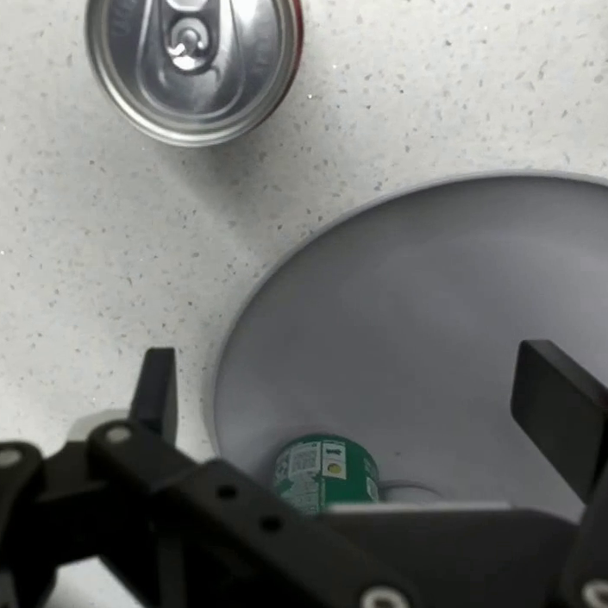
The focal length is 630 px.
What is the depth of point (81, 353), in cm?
33.7
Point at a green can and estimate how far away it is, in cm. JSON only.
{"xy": [324, 473], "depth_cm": 31.1}
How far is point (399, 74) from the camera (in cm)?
25.3
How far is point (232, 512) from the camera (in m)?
0.09
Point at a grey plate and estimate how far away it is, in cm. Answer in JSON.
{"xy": [447, 297], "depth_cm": 29.3}
